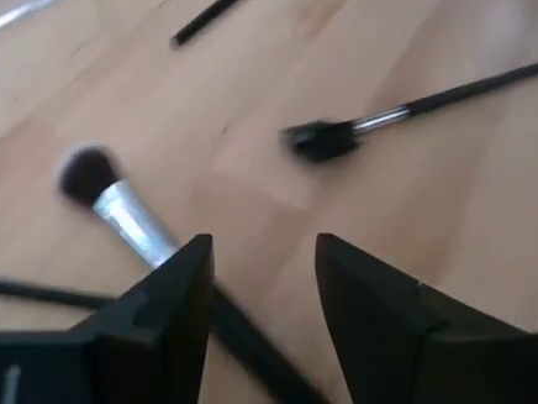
Approach-axis distance from fingertips to the black-handled makeup brush at (320, 140), please.
5.5 cm
What three-part shift, in the hand's frame, reaches the thin dark brush at (89, 174)?
left: 6.8 cm; up: 0.4 cm; forward: 5.8 cm
State whether the black-handled makeup brush at (320, 140) appears left or right of the gripper.
right
